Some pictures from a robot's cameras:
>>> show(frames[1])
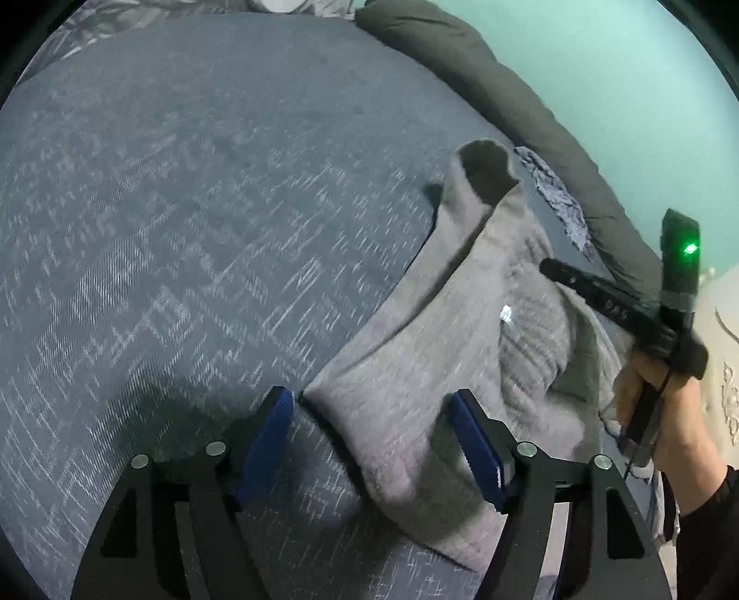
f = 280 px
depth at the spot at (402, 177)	24.0 centimetres.
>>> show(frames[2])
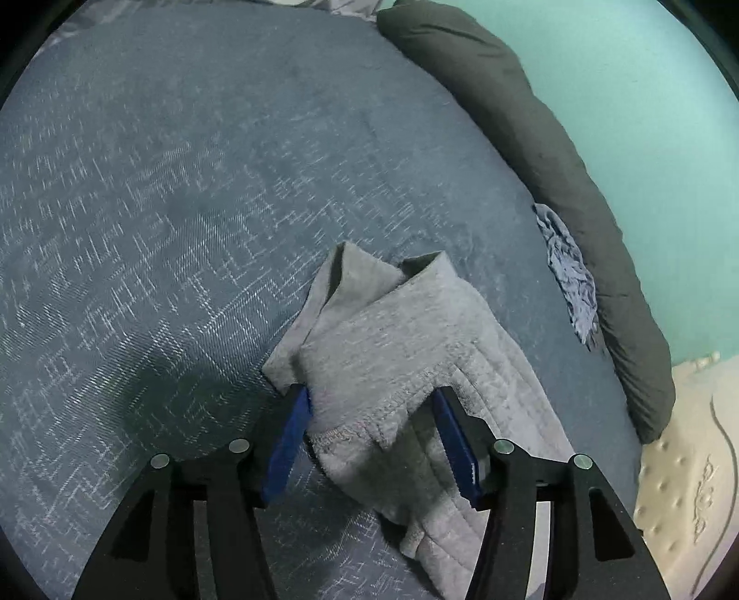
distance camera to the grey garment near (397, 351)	13.2 centimetres.
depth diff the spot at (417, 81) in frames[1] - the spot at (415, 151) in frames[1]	19.1 centimetres.
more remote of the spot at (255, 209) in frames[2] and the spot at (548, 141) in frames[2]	The spot at (548, 141) in frames[2].
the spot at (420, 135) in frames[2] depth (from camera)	33.0 centimetres.
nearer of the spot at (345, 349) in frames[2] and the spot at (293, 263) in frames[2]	The spot at (345, 349) in frames[2].
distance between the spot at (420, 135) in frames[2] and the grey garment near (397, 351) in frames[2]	33.1 centimetres.
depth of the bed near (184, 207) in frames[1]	12.3 centimetres.
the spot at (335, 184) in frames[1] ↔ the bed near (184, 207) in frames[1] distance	10.6 centimetres.
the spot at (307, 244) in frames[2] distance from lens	16.9 centimetres.
